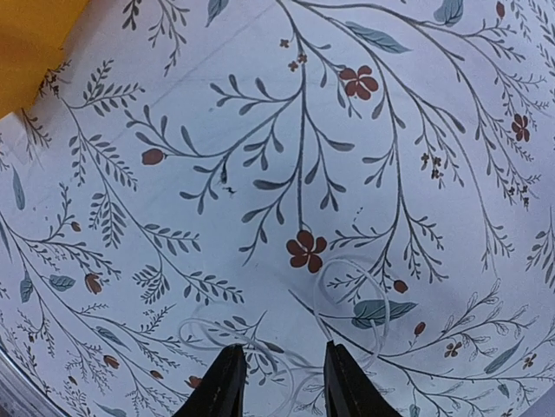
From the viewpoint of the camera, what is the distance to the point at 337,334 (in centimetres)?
13.6

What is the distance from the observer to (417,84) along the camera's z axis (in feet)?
0.364

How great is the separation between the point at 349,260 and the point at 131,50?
0.453 ft

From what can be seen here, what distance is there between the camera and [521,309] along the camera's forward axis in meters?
0.131

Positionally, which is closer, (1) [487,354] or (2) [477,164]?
(2) [477,164]

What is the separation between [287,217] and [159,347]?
10.3 cm

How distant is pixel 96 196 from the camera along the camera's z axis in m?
0.126

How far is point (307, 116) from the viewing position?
116 millimetres

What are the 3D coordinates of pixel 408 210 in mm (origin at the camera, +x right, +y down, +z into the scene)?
(57, 2, 122)

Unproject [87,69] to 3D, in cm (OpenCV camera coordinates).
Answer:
(-9.4, -6.7, 11.3)

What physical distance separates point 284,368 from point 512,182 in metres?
0.153

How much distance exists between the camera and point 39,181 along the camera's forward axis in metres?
0.126

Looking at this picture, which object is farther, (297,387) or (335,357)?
(297,387)

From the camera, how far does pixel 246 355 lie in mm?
140

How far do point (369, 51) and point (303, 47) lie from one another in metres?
0.028

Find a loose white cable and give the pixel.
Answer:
[316,296]

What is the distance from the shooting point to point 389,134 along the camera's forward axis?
116mm

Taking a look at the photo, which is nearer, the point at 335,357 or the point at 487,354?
the point at 335,357
